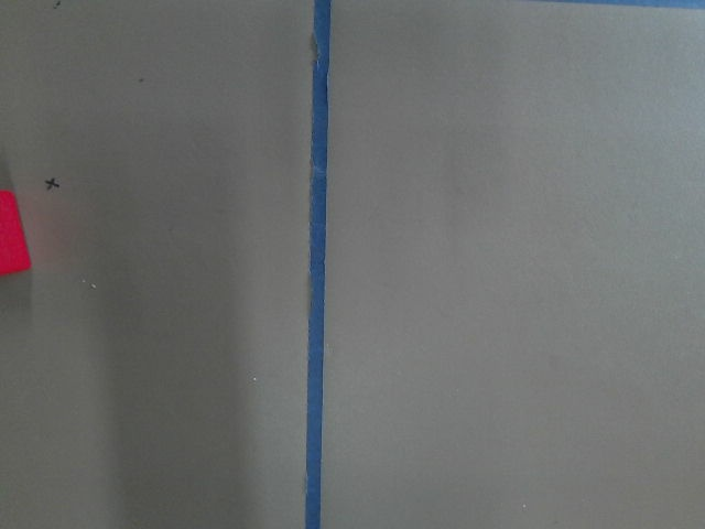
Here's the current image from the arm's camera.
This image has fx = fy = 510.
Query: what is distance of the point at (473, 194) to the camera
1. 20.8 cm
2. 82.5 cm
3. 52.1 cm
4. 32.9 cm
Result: 4.
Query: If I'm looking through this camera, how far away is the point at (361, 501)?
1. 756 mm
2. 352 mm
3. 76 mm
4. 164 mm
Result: 2.
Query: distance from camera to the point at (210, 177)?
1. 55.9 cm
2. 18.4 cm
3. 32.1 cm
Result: 3.
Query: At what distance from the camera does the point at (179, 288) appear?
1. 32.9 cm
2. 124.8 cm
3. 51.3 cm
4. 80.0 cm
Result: 1.
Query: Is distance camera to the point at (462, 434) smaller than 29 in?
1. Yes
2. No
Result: 1.
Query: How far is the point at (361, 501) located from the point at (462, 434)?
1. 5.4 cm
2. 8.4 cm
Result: 2.
